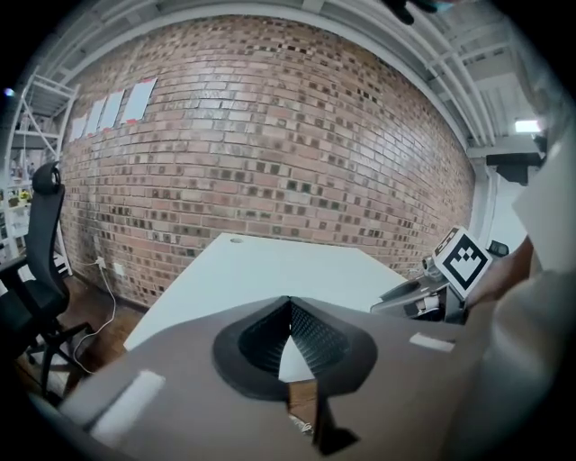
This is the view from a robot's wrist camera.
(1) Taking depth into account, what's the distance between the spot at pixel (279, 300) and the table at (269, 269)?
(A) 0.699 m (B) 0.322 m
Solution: (B) 0.322 m
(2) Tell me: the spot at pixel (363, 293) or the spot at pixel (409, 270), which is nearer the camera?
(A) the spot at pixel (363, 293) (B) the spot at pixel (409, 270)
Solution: (A) the spot at pixel (363, 293)
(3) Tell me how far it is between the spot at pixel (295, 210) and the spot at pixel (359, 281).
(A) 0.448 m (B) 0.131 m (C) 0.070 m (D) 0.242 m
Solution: (A) 0.448 m
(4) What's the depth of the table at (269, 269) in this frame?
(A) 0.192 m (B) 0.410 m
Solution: (B) 0.410 m
